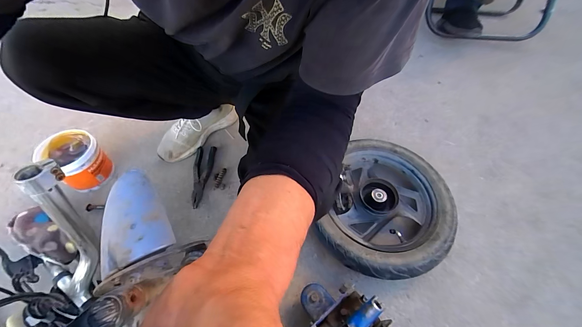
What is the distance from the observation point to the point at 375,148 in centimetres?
65.3

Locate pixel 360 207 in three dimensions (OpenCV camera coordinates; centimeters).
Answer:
(16.3, 10.3, 59.8)

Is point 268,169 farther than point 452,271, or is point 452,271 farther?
point 452,271

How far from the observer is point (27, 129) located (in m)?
0.76

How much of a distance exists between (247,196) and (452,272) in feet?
2.01

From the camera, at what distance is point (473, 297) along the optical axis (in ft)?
1.86

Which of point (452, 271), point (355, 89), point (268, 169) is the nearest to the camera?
point (268, 169)

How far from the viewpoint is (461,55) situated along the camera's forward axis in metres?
1.04

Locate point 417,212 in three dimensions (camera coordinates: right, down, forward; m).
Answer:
(0.301, 0.117, 0.602)

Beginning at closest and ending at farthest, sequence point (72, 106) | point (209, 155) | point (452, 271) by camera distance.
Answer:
point (72, 106) → point (452, 271) → point (209, 155)

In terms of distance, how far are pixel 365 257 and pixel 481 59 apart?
93.8 cm

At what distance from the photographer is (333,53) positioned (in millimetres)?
239

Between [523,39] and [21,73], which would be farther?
[523,39]

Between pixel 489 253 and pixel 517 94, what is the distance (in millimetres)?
515

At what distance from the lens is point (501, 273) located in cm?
59.3

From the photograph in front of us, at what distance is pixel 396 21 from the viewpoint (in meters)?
0.22

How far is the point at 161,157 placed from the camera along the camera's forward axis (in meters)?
0.71

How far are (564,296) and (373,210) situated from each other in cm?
47.3

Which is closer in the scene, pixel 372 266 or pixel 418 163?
pixel 372 266

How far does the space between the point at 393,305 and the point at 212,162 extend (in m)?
0.56

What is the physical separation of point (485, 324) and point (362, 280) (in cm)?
27.5

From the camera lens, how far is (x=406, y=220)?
61.8cm

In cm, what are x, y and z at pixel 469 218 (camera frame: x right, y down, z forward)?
(44.1, 13.7, 62.7)
